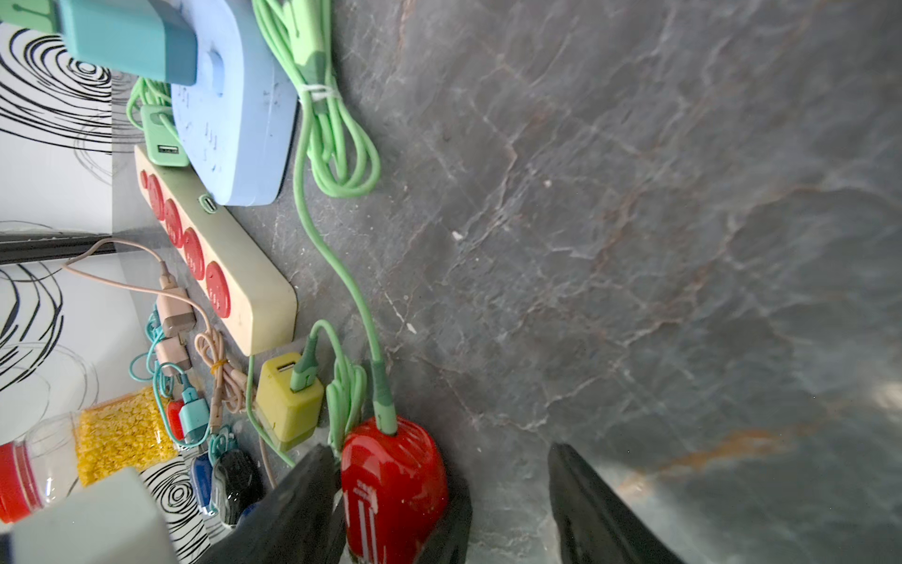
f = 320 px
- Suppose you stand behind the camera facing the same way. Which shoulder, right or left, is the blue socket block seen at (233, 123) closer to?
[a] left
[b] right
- a
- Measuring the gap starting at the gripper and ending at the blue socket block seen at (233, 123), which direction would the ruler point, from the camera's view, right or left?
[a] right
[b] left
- b
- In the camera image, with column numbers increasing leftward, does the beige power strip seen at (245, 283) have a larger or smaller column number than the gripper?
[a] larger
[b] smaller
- a
